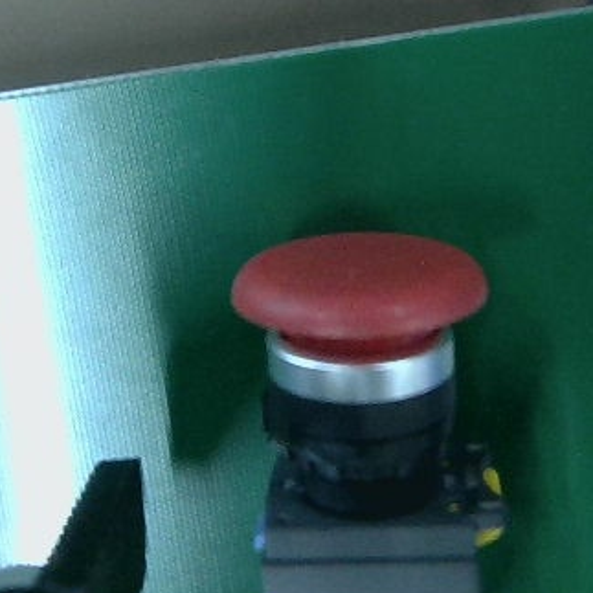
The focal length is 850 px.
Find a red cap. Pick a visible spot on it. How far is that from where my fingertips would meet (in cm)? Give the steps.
Where the fingertips would meet: pixel (373, 483), depth ~ 16.0 cm
Red cap: pixel (362, 296), depth ~ 13.2 cm
Ahead = object depth - fingertip depth = 13.2 - 16.0 = -2.8 cm
Right of the fingertips ~ -0.4 cm
Down from the fingertips ~ -3.9 cm
Total distance = sqrt(ahead**2 + right**2 + down**2) = sqrt((-2.8)**2 + (-0.4)**2 + (-3.9)**2) = 4.8 cm
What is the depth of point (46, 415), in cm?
16.0
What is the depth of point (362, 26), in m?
0.22
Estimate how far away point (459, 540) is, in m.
0.14
